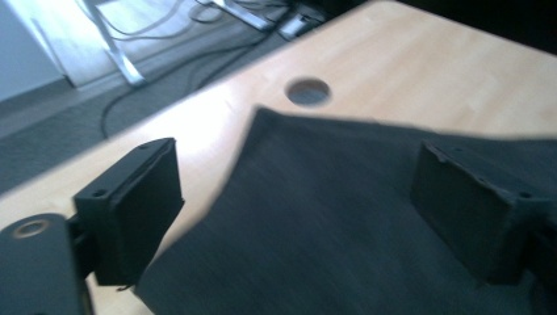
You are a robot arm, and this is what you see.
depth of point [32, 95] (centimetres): 136
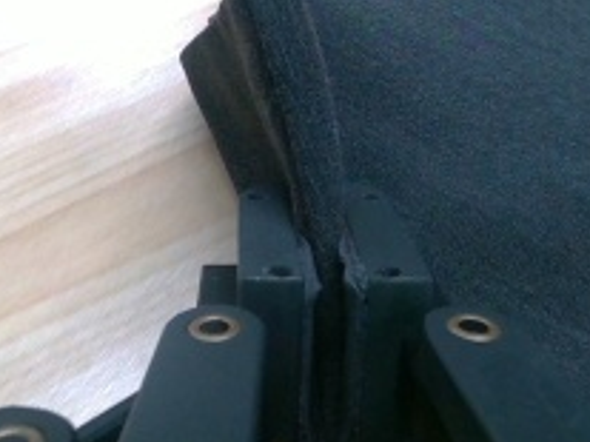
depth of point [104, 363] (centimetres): 11
